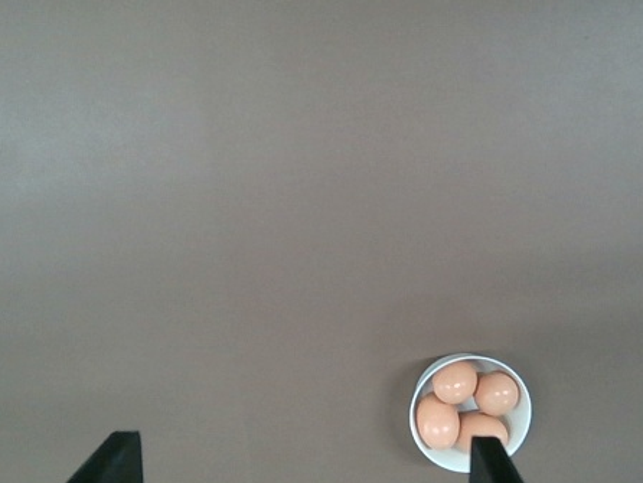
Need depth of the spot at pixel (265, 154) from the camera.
55.1 centimeters.
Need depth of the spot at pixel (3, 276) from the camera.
56.9 centimeters.
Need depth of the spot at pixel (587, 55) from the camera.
53.4 centimeters.
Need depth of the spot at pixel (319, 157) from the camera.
55.0 centimeters.
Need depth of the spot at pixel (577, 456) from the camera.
57.9 centimeters.
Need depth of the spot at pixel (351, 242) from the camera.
55.9 centimeters.
